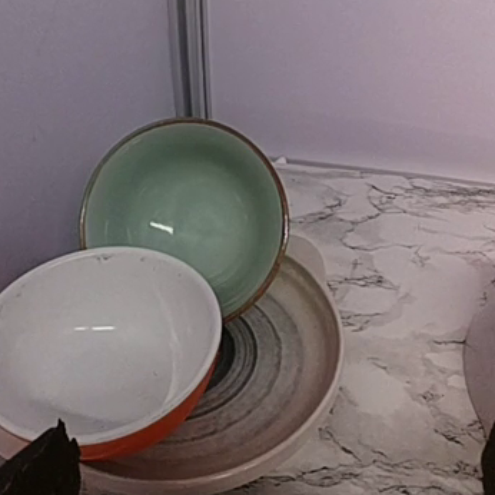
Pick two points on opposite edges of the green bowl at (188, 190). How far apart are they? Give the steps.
Physical span ≈ 11.7 cm
Edges: (102, 160), (284, 252)
Span in the image = √((284 - 102)² + (252 - 160)²) = 204 px
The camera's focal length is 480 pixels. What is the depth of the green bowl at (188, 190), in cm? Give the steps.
Depth = focal length × physical span / span in the image = 480 × 11.7 / 204 = 27.5 cm
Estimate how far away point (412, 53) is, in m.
0.430
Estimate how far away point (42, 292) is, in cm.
22.4
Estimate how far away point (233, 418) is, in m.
0.221
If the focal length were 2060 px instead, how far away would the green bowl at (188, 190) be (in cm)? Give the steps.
Depth = focal length × physical span / span in the image = 2060 × 11.7 / 204 = 118.1 cm
